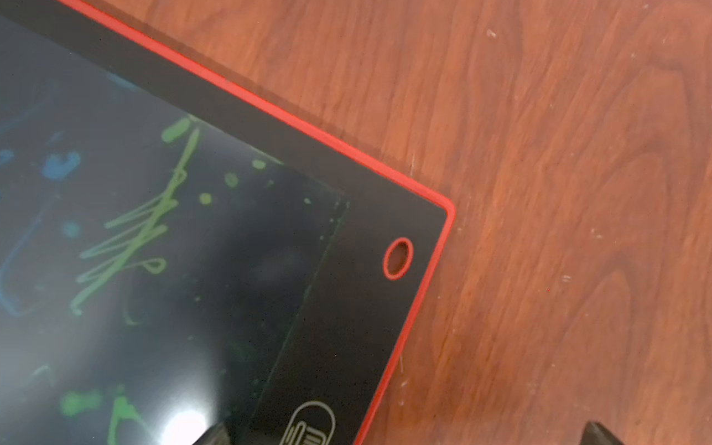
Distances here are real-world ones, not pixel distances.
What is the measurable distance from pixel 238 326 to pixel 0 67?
0.078 metres

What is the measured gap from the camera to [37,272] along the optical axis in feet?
0.331

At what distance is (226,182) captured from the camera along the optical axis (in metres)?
0.102

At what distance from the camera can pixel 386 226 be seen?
0.103 m

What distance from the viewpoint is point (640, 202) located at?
10.6cm

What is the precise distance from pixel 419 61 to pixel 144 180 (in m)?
0.077

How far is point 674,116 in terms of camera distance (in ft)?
0.350

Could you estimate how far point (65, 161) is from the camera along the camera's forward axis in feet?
0.333

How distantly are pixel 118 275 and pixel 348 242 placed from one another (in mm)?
56

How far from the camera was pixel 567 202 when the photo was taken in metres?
0.105

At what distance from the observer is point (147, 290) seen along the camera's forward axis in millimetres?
101

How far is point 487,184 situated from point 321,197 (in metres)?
0.048

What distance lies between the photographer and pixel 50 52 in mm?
103

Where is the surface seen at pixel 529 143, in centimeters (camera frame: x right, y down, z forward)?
(5.2, -2.2, 10.5)

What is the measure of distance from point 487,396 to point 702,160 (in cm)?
10.1

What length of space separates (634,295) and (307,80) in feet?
0.379

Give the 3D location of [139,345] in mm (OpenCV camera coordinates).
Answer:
(-52, 29, 101)

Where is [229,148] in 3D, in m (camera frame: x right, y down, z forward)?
(-0.031, -0.018, 0.102)
